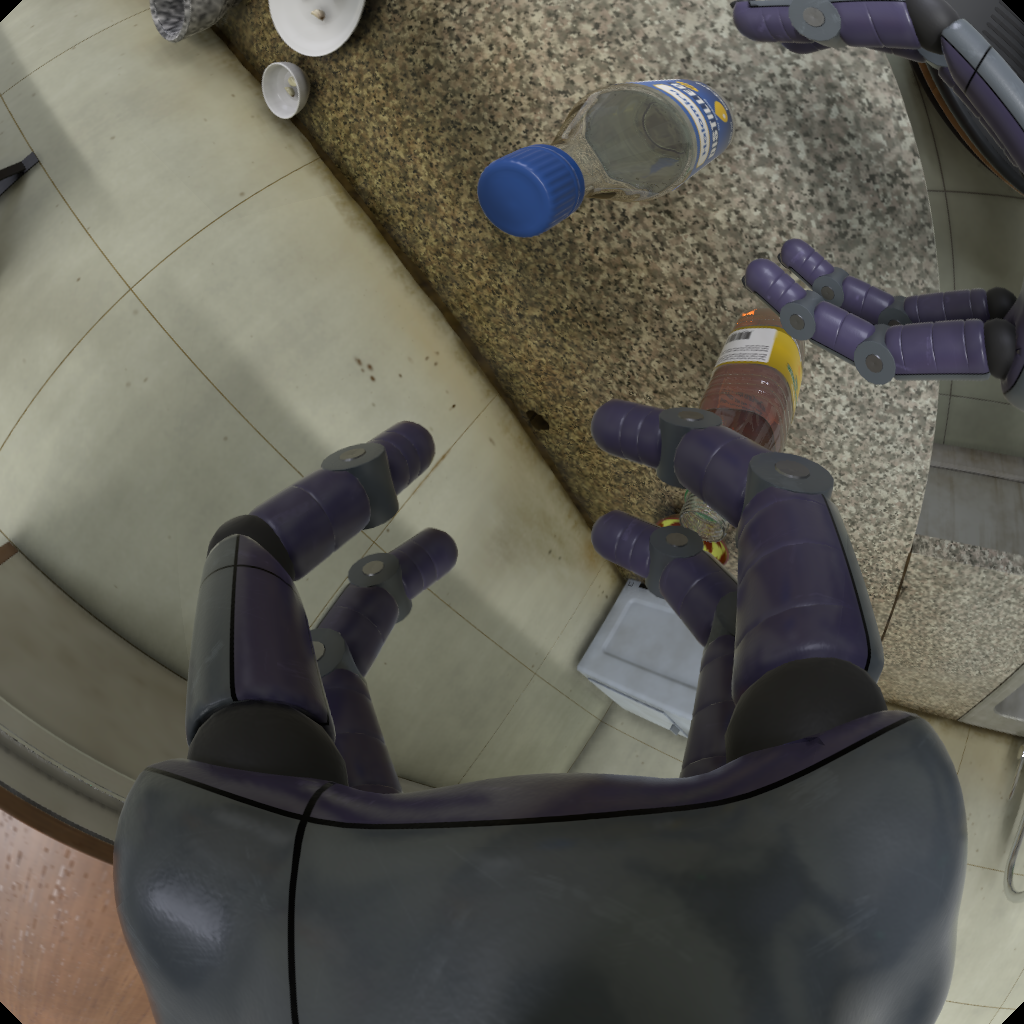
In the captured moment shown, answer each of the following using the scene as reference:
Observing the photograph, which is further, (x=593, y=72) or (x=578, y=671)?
(x=578, y=671)

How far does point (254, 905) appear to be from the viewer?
0.019m

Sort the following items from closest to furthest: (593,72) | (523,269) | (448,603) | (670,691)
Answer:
(593,72) → (523,269) → (448,603) → (670,691)

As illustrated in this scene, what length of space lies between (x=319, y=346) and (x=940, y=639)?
38.95 inches

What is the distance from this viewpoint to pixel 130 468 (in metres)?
0.329

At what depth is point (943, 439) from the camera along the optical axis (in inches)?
33.21

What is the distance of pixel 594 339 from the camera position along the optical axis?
1.482 feet

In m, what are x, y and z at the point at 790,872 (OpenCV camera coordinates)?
(0.021, 0.027, 0.019)

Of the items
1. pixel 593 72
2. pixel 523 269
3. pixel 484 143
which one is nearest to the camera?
pixel 593 72

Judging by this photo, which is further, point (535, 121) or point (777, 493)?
point (535, 121)

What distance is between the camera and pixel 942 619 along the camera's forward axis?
37.9 cm

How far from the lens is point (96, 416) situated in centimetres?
29.1

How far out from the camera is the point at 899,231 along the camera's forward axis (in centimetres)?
16.2

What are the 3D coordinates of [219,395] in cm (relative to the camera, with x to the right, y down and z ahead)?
(-32.6, -13.0, 38.7)

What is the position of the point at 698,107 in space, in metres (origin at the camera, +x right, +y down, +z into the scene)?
(0.097, -0.210, 0.135)

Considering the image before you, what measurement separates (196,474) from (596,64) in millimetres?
543

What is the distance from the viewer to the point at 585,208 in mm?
316

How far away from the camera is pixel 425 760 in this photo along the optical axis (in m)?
0.658

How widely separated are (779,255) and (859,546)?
0.430m

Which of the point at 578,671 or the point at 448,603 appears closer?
the point at 448,603

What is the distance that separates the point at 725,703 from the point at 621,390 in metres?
0.462

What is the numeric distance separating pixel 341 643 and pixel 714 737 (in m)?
0.099

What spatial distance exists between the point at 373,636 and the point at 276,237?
0.512 meters
